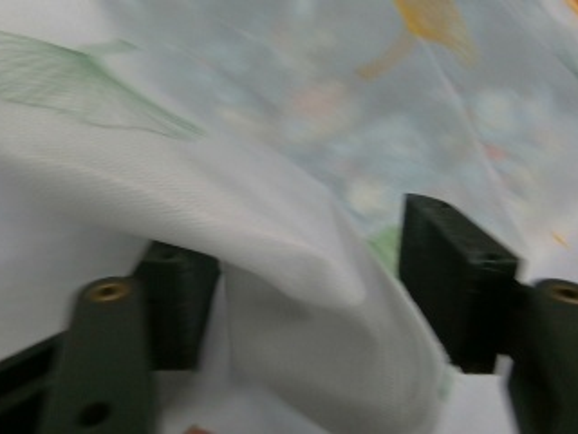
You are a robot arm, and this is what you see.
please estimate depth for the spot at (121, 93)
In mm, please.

Roughly 102 millimeters.

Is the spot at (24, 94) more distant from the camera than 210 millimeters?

No.

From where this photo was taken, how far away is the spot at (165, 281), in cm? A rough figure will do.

Roughly 7 centimeters.

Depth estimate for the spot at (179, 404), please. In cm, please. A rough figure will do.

Roughly 9 centimeters.

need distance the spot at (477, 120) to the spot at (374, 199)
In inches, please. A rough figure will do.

Roughly 4 inches.

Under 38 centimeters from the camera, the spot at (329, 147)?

Yes.

